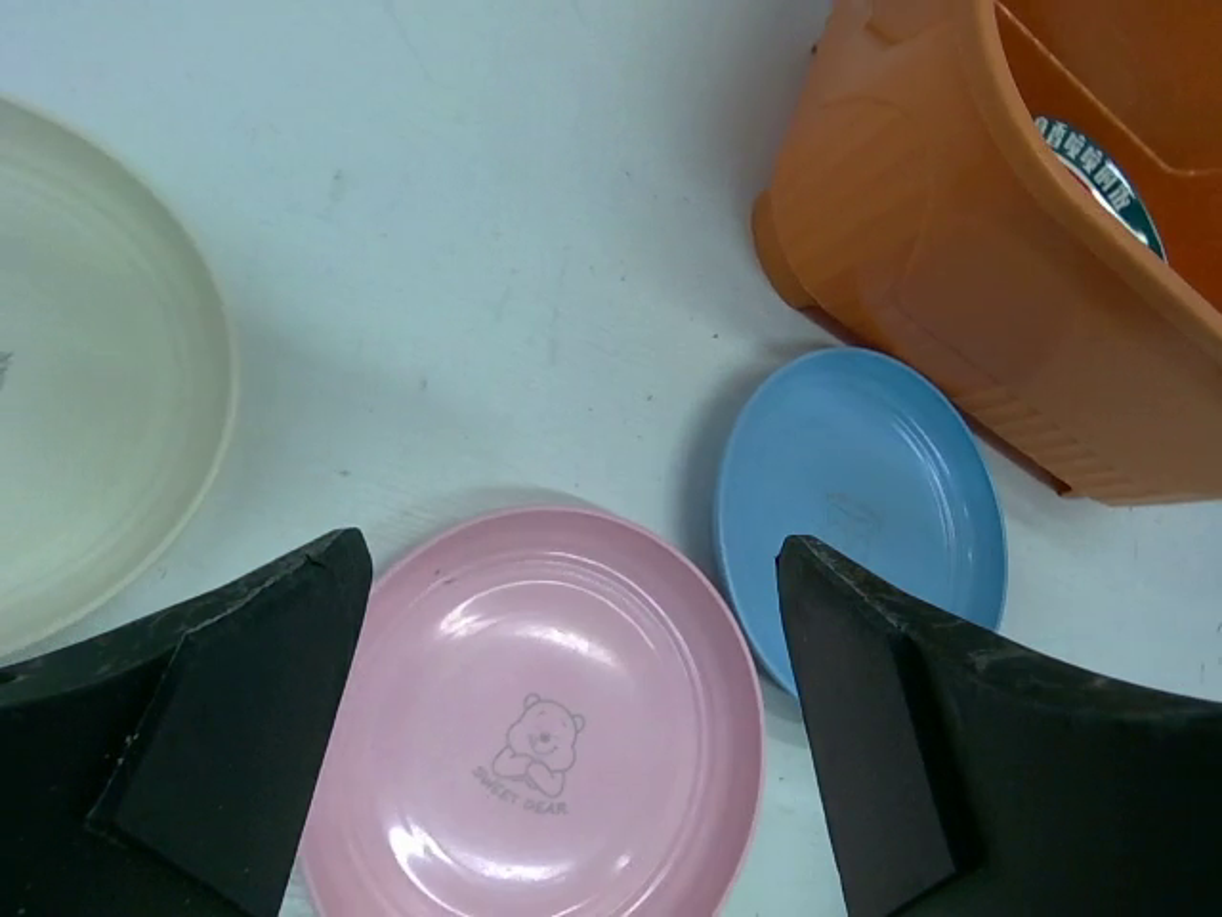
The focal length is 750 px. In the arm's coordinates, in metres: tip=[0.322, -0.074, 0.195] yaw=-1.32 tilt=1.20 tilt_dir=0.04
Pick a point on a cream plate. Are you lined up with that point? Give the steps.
Cream plate: at (96, 383)
Spot straight below the gripper: (386, 606)
Offset right in the image ≈ -0.109 m
Offset up in the image ≈ 0.077 m
Image right, in the arm's axes = (cos(yaw), sin(yaw)) = (cos(-1.32), sin(-1.32)) = (0.248, -0.969)
Image up, in the arm's axes = (-sin(yaw), cos(yaw)) = (0.969, 0.248)
Move = offset right × image right + offset up × image up = -0.109 × (0.248, -0.969) + 0.077 × (0.969, 0.248) = (0.048, 0.125) m
Target = tip + move = (0.322, -0.074) + (0.048, 0.125) = (0.370, 0.051) m
Length of the move = √(0.048² + 0.125²) = 0.134 m
Lined up (within 0.02 m)? 0.134 ≥ 0.02, so no
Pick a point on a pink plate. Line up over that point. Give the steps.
Pink plate: at (556, 726)
Spot straight below the gripper: (386, 606)
Offset right in the image ≈ 0.076 m
Offset up in the image ≈ -0.047 m
Image right, in the arm's axes = (cos(yaw), sin(yaw)) = (cos(-1.32), sin(-1.32)) = (0.248, -0.969)
Image up, in the arm's axes = (-sin(yaw), cos(yaw)) = (0.969, 0.248)
Move = offset right × image right + offset up × image up = 0.076 × (0.248, -0.969) + (-0.047) × (0.969, 0.248) = (-0.027, -0.085) m
Target = tip + move = (0.322, -0.074) + (-0.027, -0.085) = (0.295, -0.159) m
Length of the move = √((-0.027)² + (-0.085)²) = 0.089 m
Lined up already (within 0.02 m)? 0.089 ≥ 0.02, so no
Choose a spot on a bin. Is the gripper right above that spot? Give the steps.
Bin: at (955, 251)
Spot straight below the gripper: (386, 606)
Offset right in the image ≈ 0.211 m
Offset up in the image ≈ 0.154 m
Image right, in the arm's axes = (cos(yaw), sin(yaw)) = (cos(-1.32), sin(-1.32)) = (0.248, -0.969)
Image up, in the arm's axes = (-sin(yaw), cos(yaw)) = (0.969, 0.248)
Move = offset right × image right + offset up × image up = 0.211 × (0.248, -0.969) + 0.154 × (0.969, 0.248) = (0.202, -0.166) m
Target = tip + move = (0.322, -0.074) + (0.202, -0.166) = (0.524, -0.240) m
Length of the move = √(0.202² + (-0.166)²) = 0.261 m
Lined up (within 0.02 m)? 0.261 ≥ 0.02, so no
